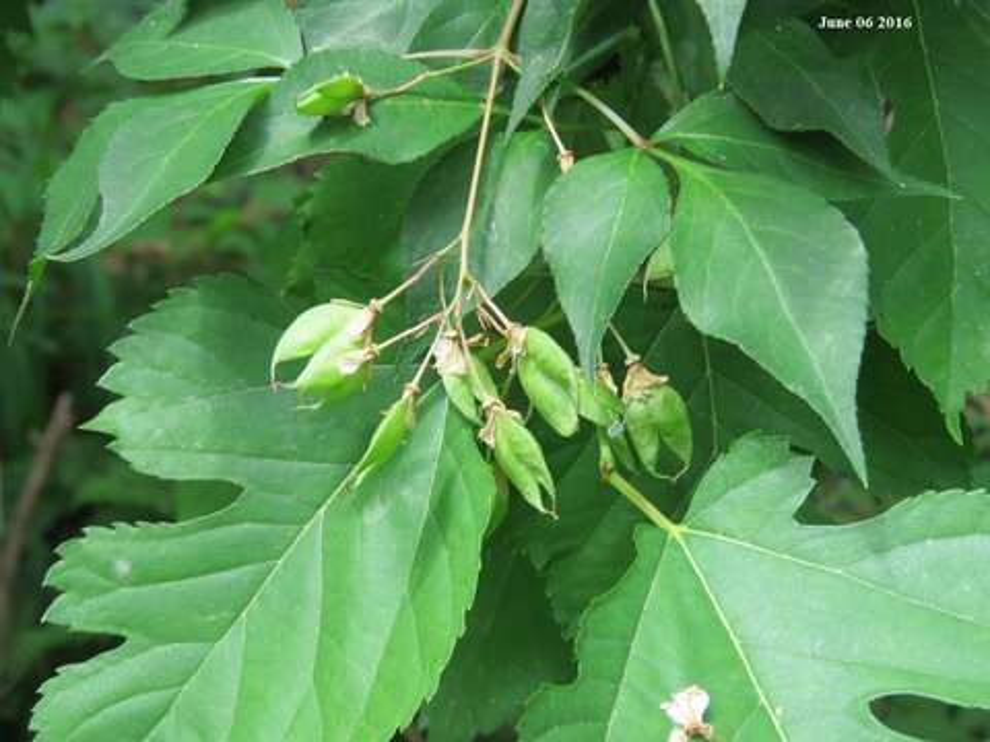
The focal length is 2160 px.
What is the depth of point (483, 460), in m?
0.359
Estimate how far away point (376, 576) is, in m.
0.366
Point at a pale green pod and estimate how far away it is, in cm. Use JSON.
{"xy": [549, 380], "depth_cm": 35.0}
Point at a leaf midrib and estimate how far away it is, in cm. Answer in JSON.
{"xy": [784, 304], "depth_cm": 32.8}
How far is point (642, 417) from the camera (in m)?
0.361
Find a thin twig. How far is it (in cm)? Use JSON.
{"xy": [430, 77], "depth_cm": 37.1}
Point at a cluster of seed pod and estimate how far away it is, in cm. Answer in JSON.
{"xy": [479, 398], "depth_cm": 35.2}
